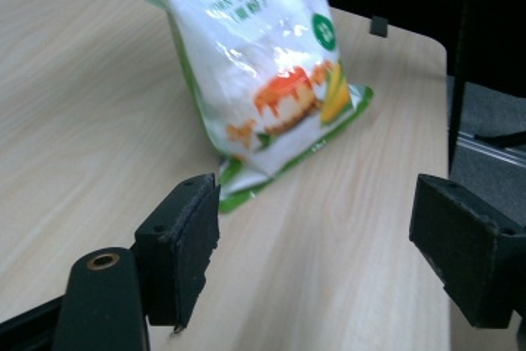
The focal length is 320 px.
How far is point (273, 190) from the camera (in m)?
0.210
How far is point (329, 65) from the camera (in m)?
0.196
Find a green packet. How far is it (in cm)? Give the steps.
Position in the image: (278, 98)
Opposite edges: (196, 104), (339, 58)
Span in the image = √((339 - 196)² + (104 - 58)²) = 150 px
True span ≈ 9.4 cm
Distance from the camera = focal length · true span / span in the image = 320 · 9.4 / 150 = 20.1 cm
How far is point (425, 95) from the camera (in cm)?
30.8
